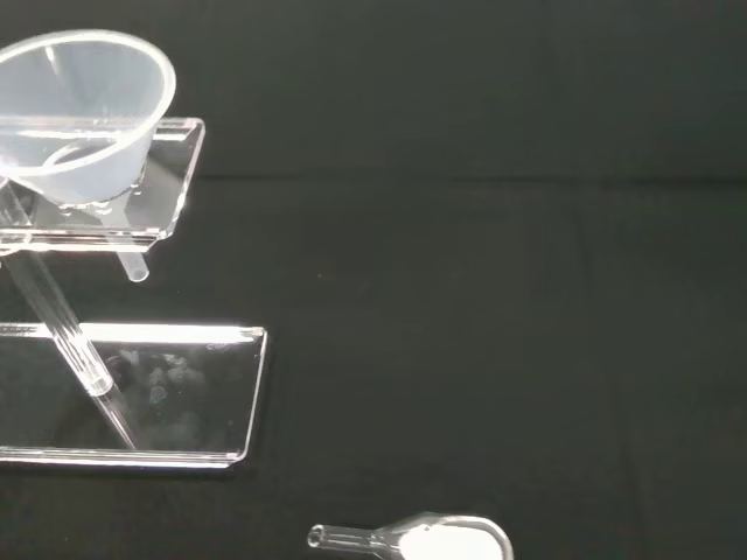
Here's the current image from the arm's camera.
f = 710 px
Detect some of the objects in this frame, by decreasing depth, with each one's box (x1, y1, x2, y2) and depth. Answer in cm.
1. clear acrylic rack: [0, 118, 267, 468]; 45.3 cm
2. clear glass flask: [307, 512, 514, 560]; 38.0 cm
3. clear plastic funnel: [0, 30, 175, 204]; 30.8 cm

